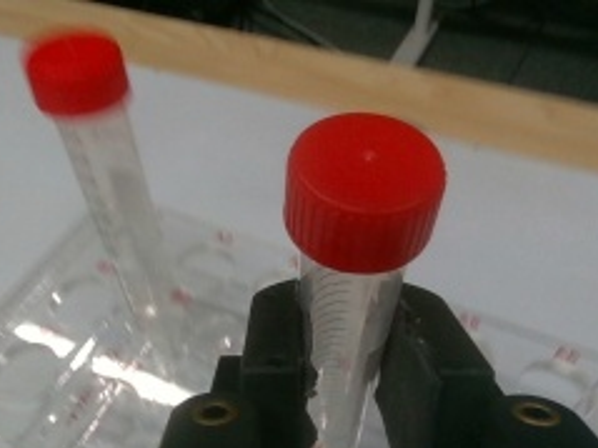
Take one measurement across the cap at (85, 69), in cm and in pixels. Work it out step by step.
Real size ≈ 2.0 cm
Opposite edges: (30, 81), (124, 62)
Apparent size = sqrt((124 - 30)^2 + (81 - 62)^2) = 96 px
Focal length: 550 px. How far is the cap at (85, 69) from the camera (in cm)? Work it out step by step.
Distance = focal length * real size / apparent size = 550 * 2.0 / 96 = 11.5 cm
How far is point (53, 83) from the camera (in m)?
0.112
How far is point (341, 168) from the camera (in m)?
0.057
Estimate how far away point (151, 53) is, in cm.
39.3
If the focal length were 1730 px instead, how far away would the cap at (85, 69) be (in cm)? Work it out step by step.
Distance = focal length * real size / apparent size = 1730 * 2.0 / 96 = 36.0 cm
